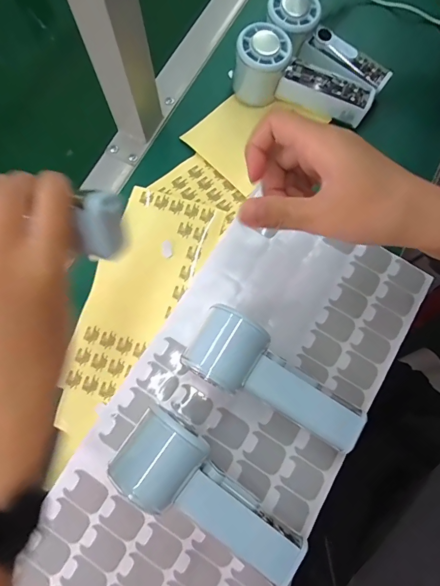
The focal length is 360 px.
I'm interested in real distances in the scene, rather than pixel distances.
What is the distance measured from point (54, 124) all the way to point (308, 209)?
24.84 inches

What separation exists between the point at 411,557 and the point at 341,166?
0.247 metres

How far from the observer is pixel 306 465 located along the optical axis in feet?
1.028

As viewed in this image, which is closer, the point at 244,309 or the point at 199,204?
the point at 244,309

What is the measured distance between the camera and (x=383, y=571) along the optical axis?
0.238m

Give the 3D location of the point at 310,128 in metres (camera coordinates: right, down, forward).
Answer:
(0.053, -0.097, 0.214)

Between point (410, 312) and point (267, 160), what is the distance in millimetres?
209

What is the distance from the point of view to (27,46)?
1.899 ft

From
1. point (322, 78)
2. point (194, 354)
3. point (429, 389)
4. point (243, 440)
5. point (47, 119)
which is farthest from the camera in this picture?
point (47, 119)

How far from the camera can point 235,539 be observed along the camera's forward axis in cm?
26.6

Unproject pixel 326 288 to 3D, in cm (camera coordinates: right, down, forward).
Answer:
(10.3, -0.4, 35.2)

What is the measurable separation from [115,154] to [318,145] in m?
0.271

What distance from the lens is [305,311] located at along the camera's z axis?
1.142ft

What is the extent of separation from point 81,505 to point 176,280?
0.699 ft

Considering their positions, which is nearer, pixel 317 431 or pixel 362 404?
pixel 317 431

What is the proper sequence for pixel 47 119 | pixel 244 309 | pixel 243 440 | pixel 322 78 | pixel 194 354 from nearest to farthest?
pixel 194 354 → pixel 243 440 → pixel 244 309 → pixel 322 78 → pixel 47 119

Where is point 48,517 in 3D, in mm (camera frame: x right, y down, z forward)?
(-142, 186, 301)

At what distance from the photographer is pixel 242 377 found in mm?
287

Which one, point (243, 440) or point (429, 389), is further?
point (429, 389)

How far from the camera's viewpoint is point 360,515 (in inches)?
15.14

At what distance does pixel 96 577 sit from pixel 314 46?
1.794ft

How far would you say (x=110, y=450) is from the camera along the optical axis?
1.004 feet

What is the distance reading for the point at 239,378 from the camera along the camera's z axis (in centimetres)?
28.5
